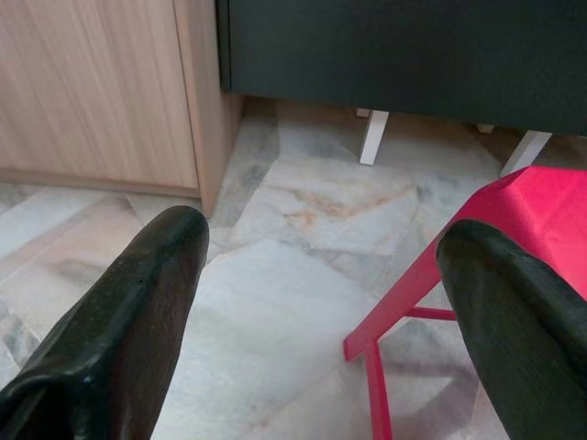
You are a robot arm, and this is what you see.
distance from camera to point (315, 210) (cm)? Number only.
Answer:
88.9
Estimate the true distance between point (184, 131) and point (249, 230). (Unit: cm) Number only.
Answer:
26.7
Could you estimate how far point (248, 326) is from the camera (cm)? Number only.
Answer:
67.2
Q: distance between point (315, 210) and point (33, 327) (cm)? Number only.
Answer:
59.7
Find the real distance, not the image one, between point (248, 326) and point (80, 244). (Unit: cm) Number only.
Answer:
39.3
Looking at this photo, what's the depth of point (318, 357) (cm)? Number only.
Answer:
64.3
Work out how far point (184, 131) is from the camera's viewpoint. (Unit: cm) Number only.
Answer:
65.2
